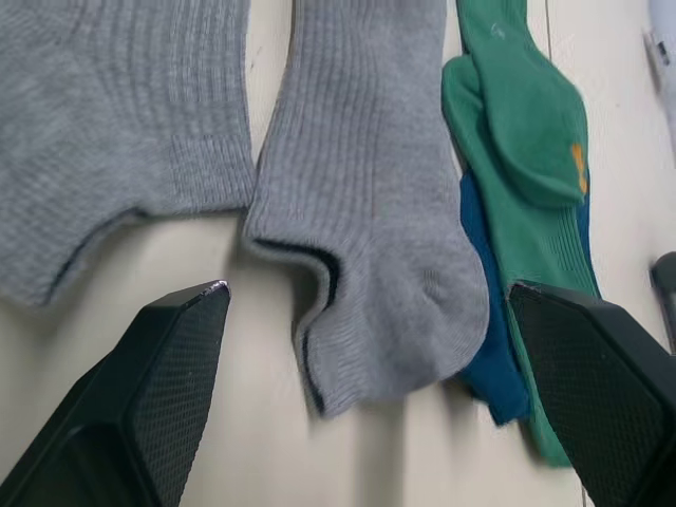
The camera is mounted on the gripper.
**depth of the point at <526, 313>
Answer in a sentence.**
The depth of the point at <526, 313> is 9.6 cm.

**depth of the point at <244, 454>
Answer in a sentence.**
The depth of the point at <244, 454> is 10.4 cm.

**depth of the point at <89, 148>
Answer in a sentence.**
The depth of the point at <89, 148> is 8.6 cm.

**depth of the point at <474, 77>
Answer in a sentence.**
The depth of the point at <474, 77> is 22.2 cm.

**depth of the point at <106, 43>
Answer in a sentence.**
The depth of the point at <106, 43> is 9.3 cm.

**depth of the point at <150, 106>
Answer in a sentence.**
The depth of the point at <150, 106> is 9.8 cm.

